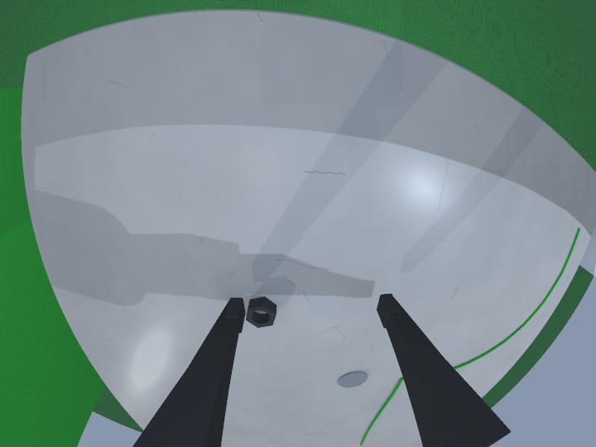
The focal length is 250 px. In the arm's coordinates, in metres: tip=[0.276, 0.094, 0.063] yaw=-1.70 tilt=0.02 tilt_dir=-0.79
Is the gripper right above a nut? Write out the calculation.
Nut: at (261, 317)
Going straight down, the gripper lands at: (311, 294)
Error right in the picture ≈ -0.029 m
Error up in the picture ≈ -0.015 m
Picture right, in the arm's axes = (cos(yaw), sin(yaw)) = (cos(-1.70), sin(-1.70)) = (-0.129, -0.992)
Picture up, in the arm's axes = (-sin(yaw), cos(yaw)) = (0.992, -0.129)
Move = error right · picture right + error up · picture up = -0.029 · (-0.129, -0.992) + (-0.015) · (0.992, -0.129) = (-0.011, 0.031) m
Target = tip + move = (0.276, 0.094) + (-0.011, 0.031) = (0.265, 0.125) m
Distance to move = √((-0.011)² + 0.031²) = 0.033 m
Lined up (within 0.02 m)? 0.033 ≥ 0.02, so no
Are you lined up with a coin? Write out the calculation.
Coin: at (353, 379)
Going straight down, the gripper lands at: (311, 294)
Error right in the picture ≈ 0.038 m
Error up in the picture ≈ -0.096 m
Picture right, in the arm's axes = (cos(yaw), sin(yaw)) = (cos(-1.70), sin(-1.70)) = (-0.129, -0.992)
Picture up, in the arm's axes = (-sin(yaw), cos(yaw)) = (0.992, -0.129)
Move = error right · picture right + error up · picture up = 0.038 · (-0.129, -0.992) + (-0.096) · (0.992, -0.129) = (-0.100, -0.025) m
Target = tip + move = (0.276, 0.094) + (-0.100, -0.025) = (0.176, 0.069) m
Distance to move = √((-0.100)² + (-0.025)²) = 0.103 m
Lined up (within 0.02 m)? 0.103 ≥ 0.02, so no
